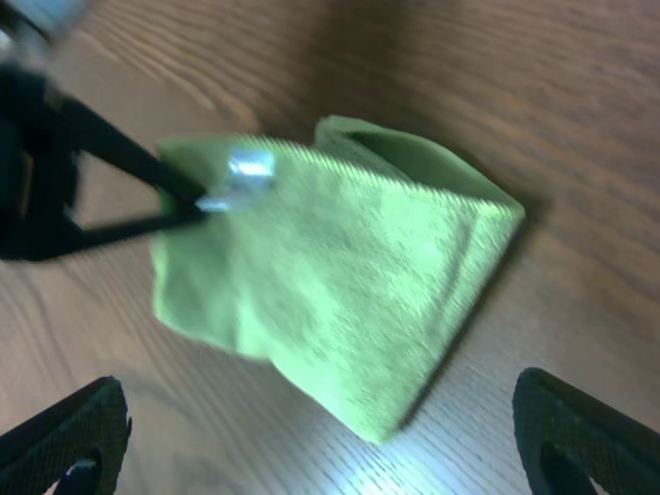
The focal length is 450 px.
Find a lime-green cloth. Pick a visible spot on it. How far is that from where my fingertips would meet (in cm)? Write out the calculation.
Where the fingertips would meet: at (308, 409), depth ≈ 9.5 cm
Lime-green cloth: at (323, 281), depth ≈ 21.5 cm
Ahead = object depth - fingertip depth = 21.5 - 9.5 = 12.0 cm
Right of the fingertips ≈ 0.7 cm
Down from the fingertips ≈ -1.8 cm
Total distance = sqrt(ahead^2 + right^2 + down^2) = sqrt(12.0^2 + 0.7^2 + (-1.8)^2) = 12.2 cm
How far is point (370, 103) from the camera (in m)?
0.261
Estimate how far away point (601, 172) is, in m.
0.191
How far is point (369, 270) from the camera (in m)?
0.203
